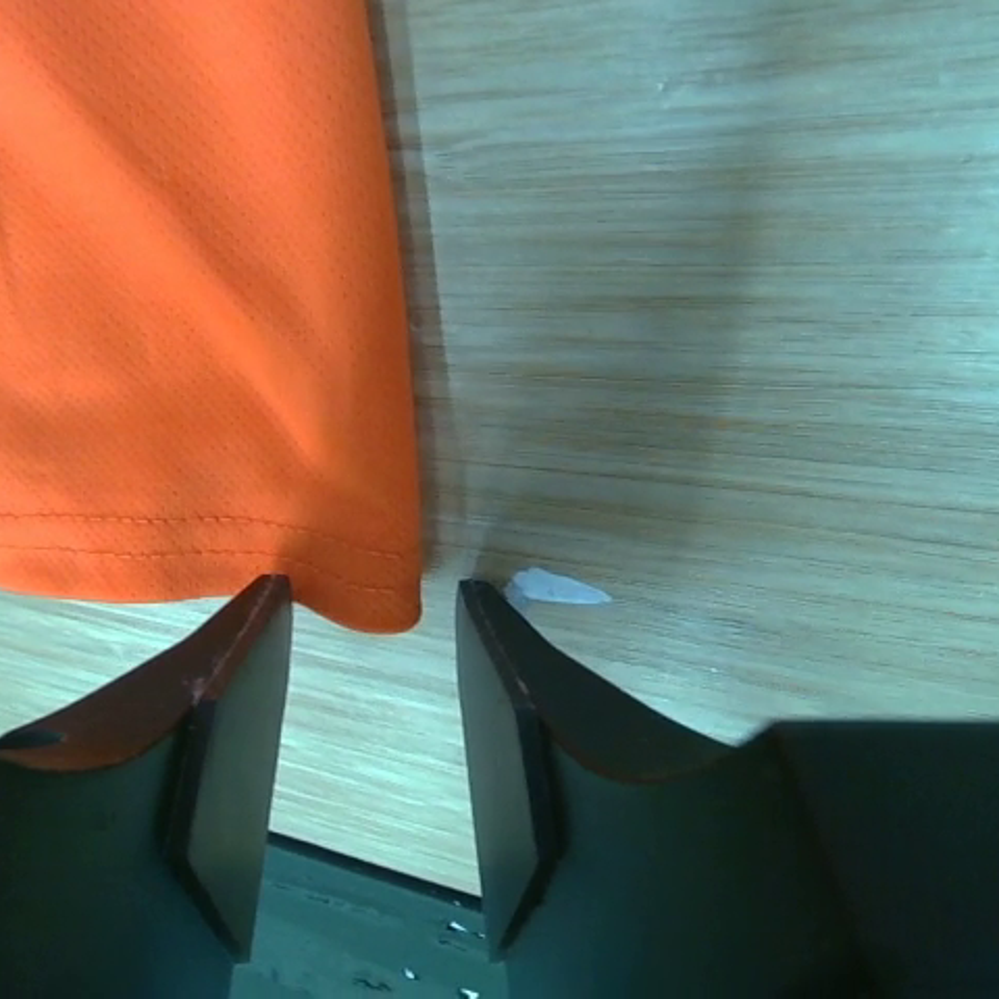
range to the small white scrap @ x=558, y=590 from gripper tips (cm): 3.4
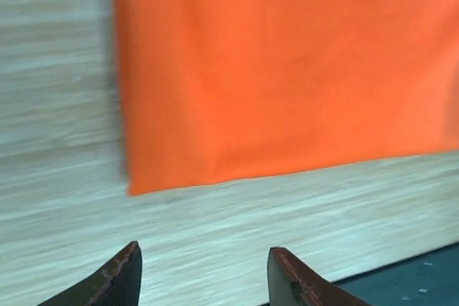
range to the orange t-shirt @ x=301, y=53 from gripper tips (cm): 10.1
